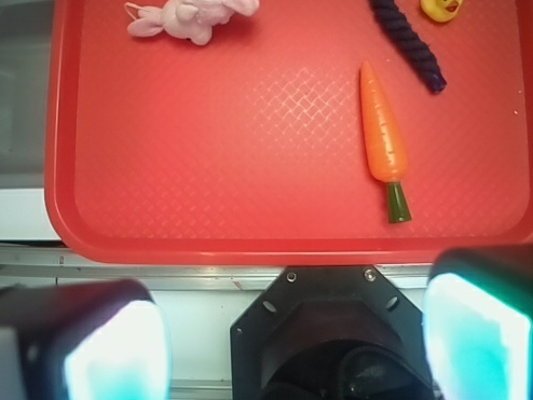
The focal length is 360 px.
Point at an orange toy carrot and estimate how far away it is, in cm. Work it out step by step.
Position in the image: (382, 138)
Endpoints: (370, 66), (397, 222)
Apparent span = √((397 - 370)² + (222 - 66)²) = 158 px
Real span ≈ 12.4 cm
Depth = focal length × real span / apparent span = 360 × 12.4 / 158 = 28.3 cm
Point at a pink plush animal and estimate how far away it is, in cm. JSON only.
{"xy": [194, 10], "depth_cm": 25.7}
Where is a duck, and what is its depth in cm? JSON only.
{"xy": [441, 1], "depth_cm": 27.8}
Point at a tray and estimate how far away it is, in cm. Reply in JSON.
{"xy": [243, 182], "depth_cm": 28.6}
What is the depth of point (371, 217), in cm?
28.7
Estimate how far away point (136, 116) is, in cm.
28.8
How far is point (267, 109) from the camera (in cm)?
29.0
